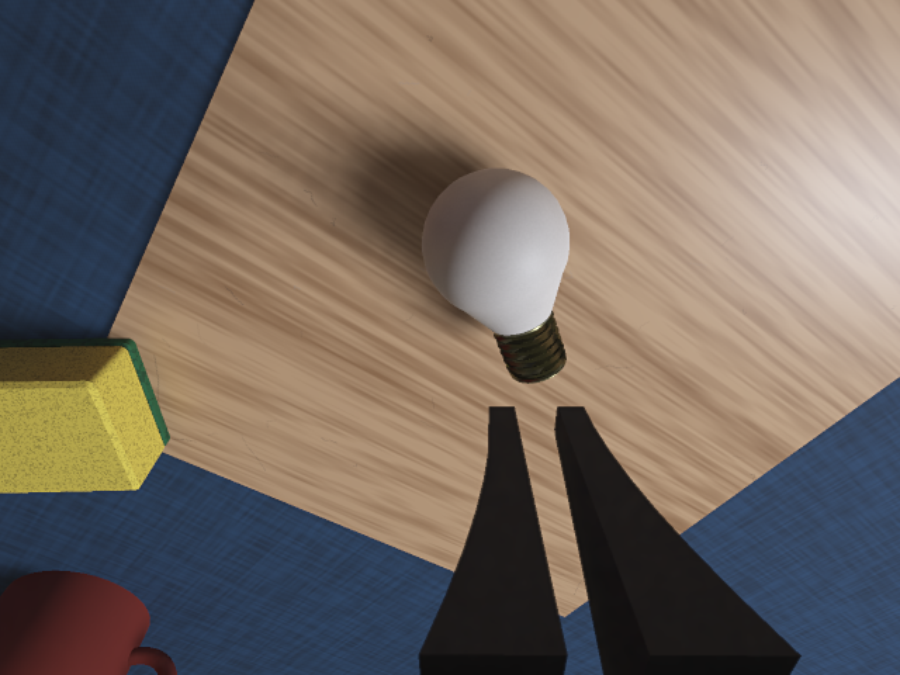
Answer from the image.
[INFO] Vertical end effector aim correction toward the bulb located at 502,263 (wrist cam): up
[INFO] gripper lateral delta to the sponge located at 76,416: left by 18 centimeters
[INFO] tip-to-surface at 69,484 offset: left by 19 centimeters, down by 9 centimeters and forward by 6 centimeters
[INFO] vertical error from the gripper axis to the surface at 450,153, wrist view: up by 4 centimeters
[INFO] L/R offset from the jaws to the surface at 251,333: left by 11 centimeters
[INFO] fingertip plane to the sponge located at 76,416: 6 centimeters
